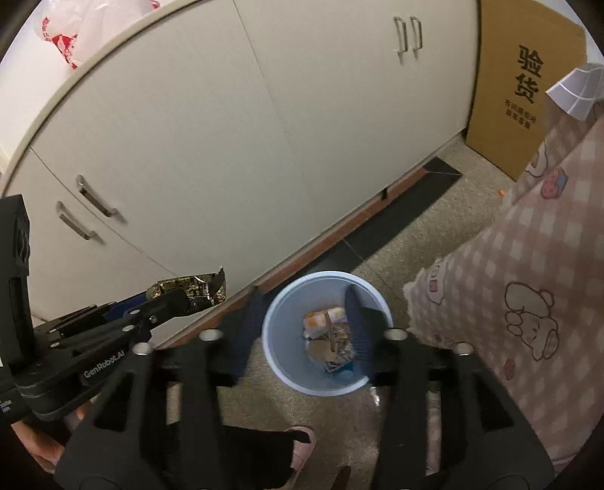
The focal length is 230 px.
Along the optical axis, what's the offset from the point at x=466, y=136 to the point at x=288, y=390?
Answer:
-0.288 metres
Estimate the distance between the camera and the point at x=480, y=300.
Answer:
0.154 metres
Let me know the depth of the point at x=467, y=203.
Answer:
0.729 metres
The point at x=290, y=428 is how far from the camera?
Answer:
0.485 metres
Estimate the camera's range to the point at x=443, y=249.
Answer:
0.671 metres
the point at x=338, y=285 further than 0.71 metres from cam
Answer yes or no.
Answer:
no
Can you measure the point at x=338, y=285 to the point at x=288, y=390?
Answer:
0.380 metres
